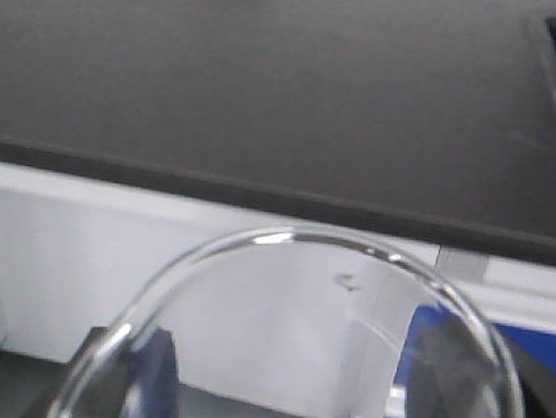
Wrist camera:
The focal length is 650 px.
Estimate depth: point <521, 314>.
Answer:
53.4 cm
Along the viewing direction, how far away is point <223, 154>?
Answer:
52.3 cm
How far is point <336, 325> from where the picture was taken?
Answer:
12.1 cm
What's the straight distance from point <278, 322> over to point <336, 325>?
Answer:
1.1 cm
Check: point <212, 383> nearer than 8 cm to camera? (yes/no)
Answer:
No
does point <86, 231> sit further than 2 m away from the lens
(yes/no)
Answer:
No
